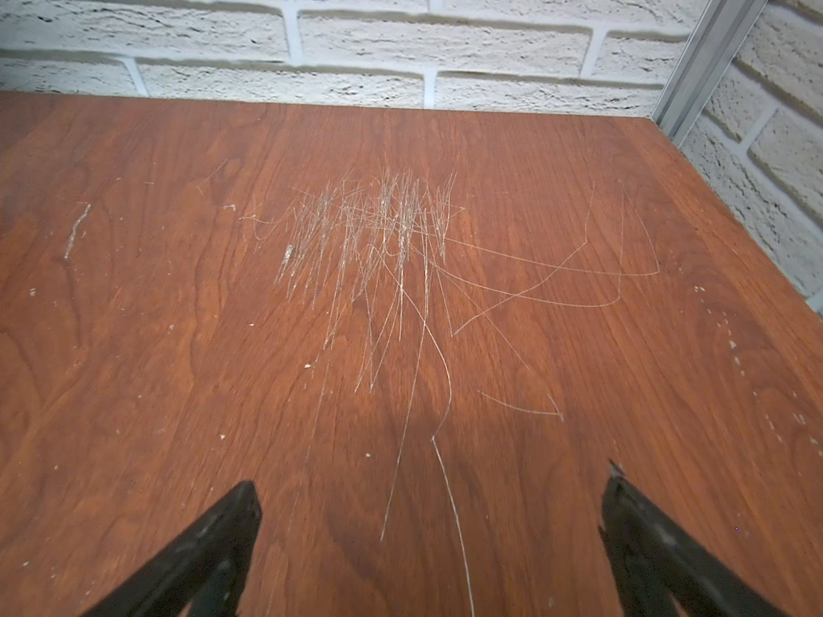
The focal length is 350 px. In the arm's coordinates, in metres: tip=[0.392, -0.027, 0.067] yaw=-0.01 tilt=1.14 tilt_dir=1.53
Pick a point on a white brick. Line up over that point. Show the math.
White brick: pixel (458, 46)
Spot straight below the gripper: (430, 540)
Gap right in the image ~ 0.019 m
Gap up in the image ~ 0.425 m
Image right, in the arm's axes = (cos(yaw), sin(yaw)) = (cos(-0.01), sin(-0.01)) = (1.000, -0.010)
Image up, in the arm's axes = (-sin(yaw), cos(yaw)) = (0.010, 1.000)
Move = gap right * image right + gap up * image up = 0.019 * (1.000, -0.010) + 0.425 * (0.010, 1.000) = (0.023, 0.425) m
Goal = tip + move = (0.392, -0.027) + (0.023, 0.425) = (0.415, 0.398) m
Length of the move = sqrt(0.023**2 + 0.425**2) = 0.426 m
Lined up already (within 0.02 m)? 0.426 >= 0.02, so no
